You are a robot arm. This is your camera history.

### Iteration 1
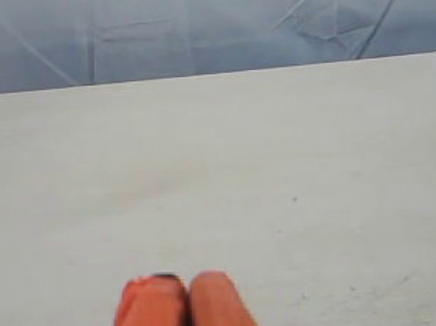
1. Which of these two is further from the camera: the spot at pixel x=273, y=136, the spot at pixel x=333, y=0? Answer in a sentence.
Comparing the spot at pixel x=273, y=136 with the spot at pixel x=333, y=0, the object at greater depth is the spot at pixel x=333, y=0.

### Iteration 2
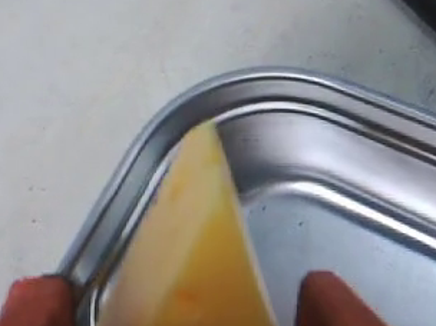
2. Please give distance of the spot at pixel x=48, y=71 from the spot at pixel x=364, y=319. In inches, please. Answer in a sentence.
The spot at pixel x=48, y=71 and the spot at pixel x=364, y=319 sit about 7.4 inches from each other.
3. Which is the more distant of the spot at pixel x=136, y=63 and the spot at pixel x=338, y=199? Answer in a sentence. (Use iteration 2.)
From the camera's viewpoint, the farther of the spot at pixel x=136, y=63 and the spot at pixel x=338, y=199 is the spot at pixel x=136, y=63.
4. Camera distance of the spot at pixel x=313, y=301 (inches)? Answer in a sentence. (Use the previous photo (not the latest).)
The distance from the camera to the spot at pixel x=313, y=301 is 15.7 inches.
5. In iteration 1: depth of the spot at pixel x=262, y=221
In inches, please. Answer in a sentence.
Along the camera's viewing axis, the spot at pixel x=262, y=221 is 18.4 inches out.
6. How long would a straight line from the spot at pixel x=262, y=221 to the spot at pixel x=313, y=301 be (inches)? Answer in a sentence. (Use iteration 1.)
As the crow flies, the spot at pixel x=262, y=221 to the spot at pixel x=313, y=301 is 3.2 inches.
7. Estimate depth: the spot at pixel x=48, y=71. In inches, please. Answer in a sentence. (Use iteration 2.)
The spot at pixel x=48, y=71 has a depth from the camera of 10.1 inches.
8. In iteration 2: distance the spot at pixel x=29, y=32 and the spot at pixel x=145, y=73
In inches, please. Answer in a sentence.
A string stretched from the spot at pixel x=29, y=32 to the spot at pixel x=145, y=73 would measure 2.0 inches.
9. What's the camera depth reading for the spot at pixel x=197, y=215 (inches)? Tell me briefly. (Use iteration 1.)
The depth of the spot at pixel x=197, y=215 is 18.8 inches.
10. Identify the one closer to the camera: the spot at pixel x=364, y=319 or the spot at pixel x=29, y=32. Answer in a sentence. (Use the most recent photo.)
Of the spot at pixel x=364, y=319 and the spot at pixel x=29, y=32, the shallower in depth is the spot at pixel x=364, y=319.
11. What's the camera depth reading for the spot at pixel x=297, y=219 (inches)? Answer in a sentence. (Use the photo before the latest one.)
The range from the camera to the spot at pixel x=297, y=219 is 18.4 inches.
